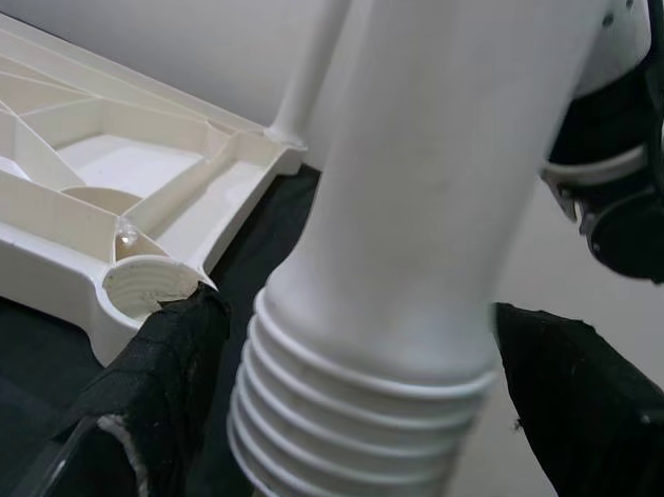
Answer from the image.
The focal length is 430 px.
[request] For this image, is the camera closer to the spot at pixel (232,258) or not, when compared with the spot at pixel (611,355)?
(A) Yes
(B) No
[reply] (B) No
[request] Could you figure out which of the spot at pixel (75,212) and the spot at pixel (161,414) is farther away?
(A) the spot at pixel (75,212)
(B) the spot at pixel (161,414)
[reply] (A) the spot at pixel (75,212)
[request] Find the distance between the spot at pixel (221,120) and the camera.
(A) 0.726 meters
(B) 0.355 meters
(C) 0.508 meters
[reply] (C) 0.508 meters
